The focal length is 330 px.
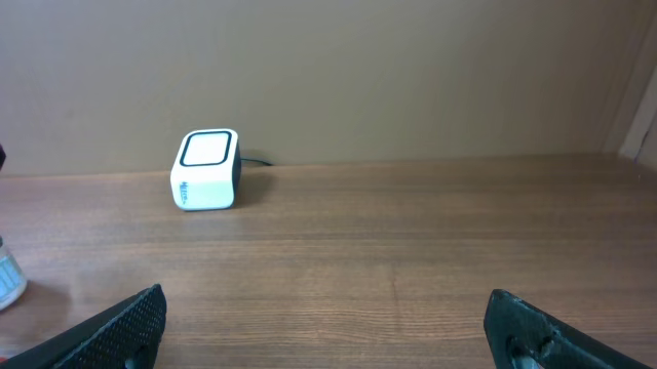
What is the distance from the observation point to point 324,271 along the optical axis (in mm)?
368

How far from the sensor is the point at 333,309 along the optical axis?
320 mm

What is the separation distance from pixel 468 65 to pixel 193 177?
473mm

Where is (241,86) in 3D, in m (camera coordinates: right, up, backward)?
(-0.143, 0.166, -0.568)

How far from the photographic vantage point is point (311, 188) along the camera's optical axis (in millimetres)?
547

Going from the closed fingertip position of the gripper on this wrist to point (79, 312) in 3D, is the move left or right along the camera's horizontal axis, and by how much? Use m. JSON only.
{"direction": "left", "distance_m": 0.245}

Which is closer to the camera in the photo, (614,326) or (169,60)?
(614,326)

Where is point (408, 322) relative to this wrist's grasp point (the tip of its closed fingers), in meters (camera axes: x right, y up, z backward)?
(0.075, -0.092, -0.207)

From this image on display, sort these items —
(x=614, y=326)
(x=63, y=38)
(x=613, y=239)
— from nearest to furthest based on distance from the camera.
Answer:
(x=614, y=326), (x=613, y=239), (x=63, y=38)

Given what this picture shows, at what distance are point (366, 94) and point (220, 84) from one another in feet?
0.826

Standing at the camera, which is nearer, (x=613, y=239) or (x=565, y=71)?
(x=613, y=239)

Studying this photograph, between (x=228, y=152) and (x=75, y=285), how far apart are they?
25.1 centimetres

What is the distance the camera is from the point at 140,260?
1.304 ft

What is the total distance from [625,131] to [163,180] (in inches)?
33.36

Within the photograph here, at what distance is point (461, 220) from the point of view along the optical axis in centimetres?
44.3

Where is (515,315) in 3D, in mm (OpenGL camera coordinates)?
(46, -32, -80)

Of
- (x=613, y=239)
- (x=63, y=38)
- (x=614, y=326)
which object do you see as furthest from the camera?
(x=63, y=38)

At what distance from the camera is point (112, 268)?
38.8 cm

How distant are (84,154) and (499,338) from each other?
0.740 metres

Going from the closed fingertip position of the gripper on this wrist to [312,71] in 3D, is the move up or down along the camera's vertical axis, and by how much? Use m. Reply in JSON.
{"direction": "up", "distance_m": 0.223}

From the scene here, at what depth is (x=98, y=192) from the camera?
56.7 centimetres

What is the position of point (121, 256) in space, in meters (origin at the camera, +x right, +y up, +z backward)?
(-0.250, -0.090, -0.405)

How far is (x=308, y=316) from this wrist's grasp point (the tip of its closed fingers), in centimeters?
23.8

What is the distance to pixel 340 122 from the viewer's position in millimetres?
597

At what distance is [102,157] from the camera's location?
62.6 cm

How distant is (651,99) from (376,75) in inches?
18.66

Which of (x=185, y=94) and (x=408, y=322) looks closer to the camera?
(x=408, y=322)
